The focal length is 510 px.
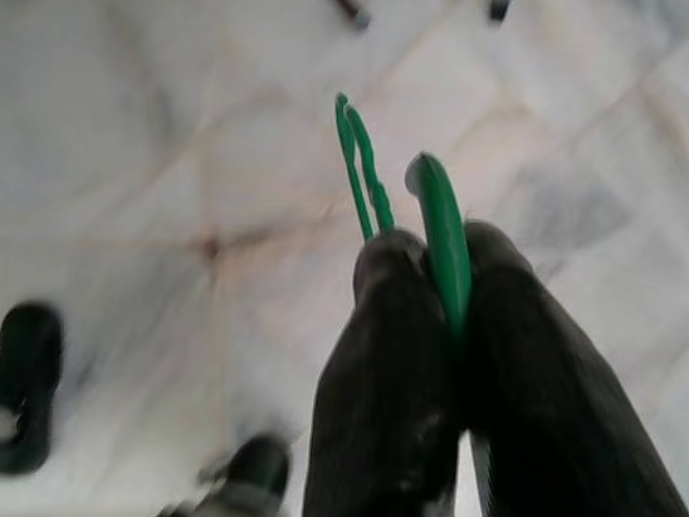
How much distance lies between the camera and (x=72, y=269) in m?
0.639

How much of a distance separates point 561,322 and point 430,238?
22 mm

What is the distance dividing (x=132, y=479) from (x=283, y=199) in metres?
0.383

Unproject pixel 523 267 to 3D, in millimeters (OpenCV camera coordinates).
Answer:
(26, 1, 72)

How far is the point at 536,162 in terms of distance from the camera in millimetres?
727

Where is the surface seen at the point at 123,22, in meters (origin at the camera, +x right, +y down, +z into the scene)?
(-0.353, -0.379, 0.795)

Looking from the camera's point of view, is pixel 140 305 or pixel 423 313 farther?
pixel 140 305

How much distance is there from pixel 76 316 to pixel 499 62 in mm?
692

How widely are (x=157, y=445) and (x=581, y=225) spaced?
63.3 centimetres

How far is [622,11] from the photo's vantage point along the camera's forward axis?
0.810m

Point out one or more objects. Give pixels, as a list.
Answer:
- green hanger (438, 224)

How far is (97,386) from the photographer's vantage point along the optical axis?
617 millimetres

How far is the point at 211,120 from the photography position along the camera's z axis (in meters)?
0.700

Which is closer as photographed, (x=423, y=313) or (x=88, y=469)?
(x=423, y=313)

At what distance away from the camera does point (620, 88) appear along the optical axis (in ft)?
2.569

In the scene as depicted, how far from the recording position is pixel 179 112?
2.319 ft

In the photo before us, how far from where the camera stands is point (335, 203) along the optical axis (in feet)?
2.234
